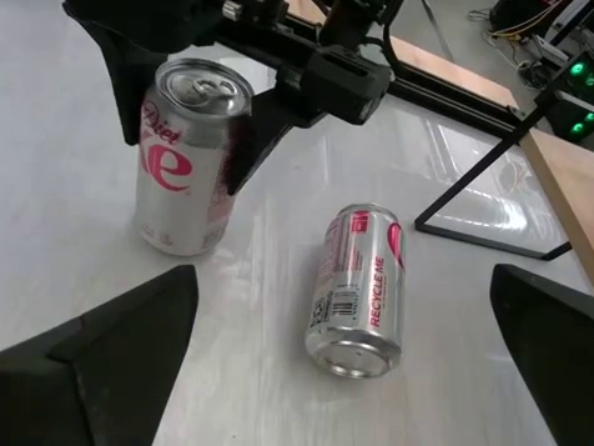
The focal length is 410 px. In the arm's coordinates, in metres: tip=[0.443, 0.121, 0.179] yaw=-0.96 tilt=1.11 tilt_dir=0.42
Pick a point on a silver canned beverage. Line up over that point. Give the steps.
Silver canned beverage: at (352, 339)
Where the gripper would land: (214, 440)
Offset right in the image: about 0.066 m
Offset up in the image: about 0.051 m
Image right, in the arm's axes = (cos(yaw), sin(yaw)) = (cos(-0.96), sin(-0.96)) = (0.574, -0.819)
Image up, in the arm's axes = (-sin(yaw), cos(yaw)) = (0.819, 0.574)
Move = offset right * image right + offset up * image up = 0.066 * (0.574, -0.819) + 0.051 * (0.819, 0.574) = (0.080, -0.025) m
Goal = tip + move = (0.443, 0.121) + (0.080, -0.025) = (0.523, 0.096) m
Length of the move = sqrt(0.080^2 + (-0.025)^2) = 0.084 m
Lined up before the move (within 0.02 m)? 0.084 >= 0.02, so no
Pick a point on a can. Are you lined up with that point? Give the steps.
Can: at (200, 94)
Where the gripper would land: (214, 440)
Offset right in the image: about -0.055 m
Offset up in the image: about 0.127 m
Image right, in the arm's axes = (cos(yaw), sin(yaw)) = (cos(-0.96), sin(-0.96)) = (0.574, -0.819)
Image up, in the arm's axes = (-sin(yaw), cos(yaw)) = (0.819, 0.574)
Move = offset right * image right + offset up * image up = -0.055 * (0.574, -0.819) + 0.127 * (0.819, 0.574) = (0.072, 0.118) m
Goal = tip + move = (0.443, 0.121) + (0.072, 0.118) = (0.515, 0.239) m
Length of the move = sqrt(0.072^2 + 0.118^2) = 0.138 m
Lined up (within 0.02 m)? 0.138 >= 0.02, so no
